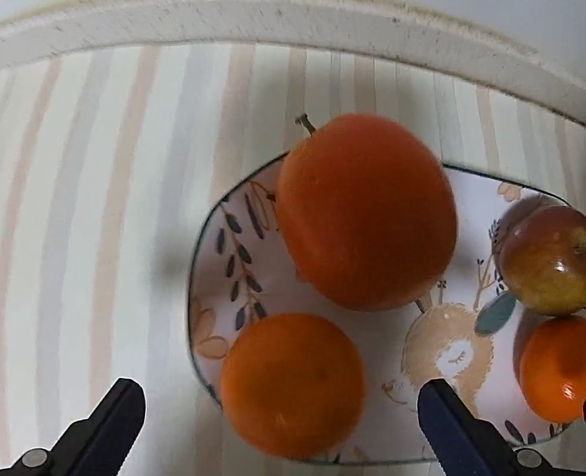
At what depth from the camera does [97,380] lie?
0.172 meters

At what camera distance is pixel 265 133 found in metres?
0.211

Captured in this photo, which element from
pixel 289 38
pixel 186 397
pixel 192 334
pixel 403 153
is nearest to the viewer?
pixel 403 153

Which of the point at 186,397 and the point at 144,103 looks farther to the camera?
the point at 144,103

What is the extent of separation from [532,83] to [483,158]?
0.091 m

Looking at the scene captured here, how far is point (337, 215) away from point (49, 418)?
0.657ft

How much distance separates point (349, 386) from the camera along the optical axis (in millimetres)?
132

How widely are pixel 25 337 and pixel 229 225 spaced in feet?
0.476

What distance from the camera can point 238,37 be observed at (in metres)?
0.219

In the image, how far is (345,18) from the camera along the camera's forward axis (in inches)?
7.86

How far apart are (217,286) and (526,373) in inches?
7.03

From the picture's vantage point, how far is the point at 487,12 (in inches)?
7.22

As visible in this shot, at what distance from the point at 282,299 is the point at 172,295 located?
0.060 meters

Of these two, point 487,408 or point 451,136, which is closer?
point 487,408

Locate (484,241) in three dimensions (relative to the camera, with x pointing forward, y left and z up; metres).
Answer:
(0.203, -0.118, 0.000)

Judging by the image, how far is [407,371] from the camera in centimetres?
18.3

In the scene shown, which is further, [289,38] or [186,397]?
[289,38]

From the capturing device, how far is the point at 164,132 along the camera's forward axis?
20.6 cm

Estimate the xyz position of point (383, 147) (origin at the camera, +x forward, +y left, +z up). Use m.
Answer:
(0.128, -0.033, 0.034)

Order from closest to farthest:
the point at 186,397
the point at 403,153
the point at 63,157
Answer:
1. the point at 403,153
2. the point at 186,397
3. the point at 63,157

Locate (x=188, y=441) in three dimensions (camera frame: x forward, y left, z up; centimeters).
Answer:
(17.0, 5.7, -11.0)

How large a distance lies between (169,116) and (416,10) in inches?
6.78

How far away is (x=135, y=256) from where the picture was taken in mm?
189
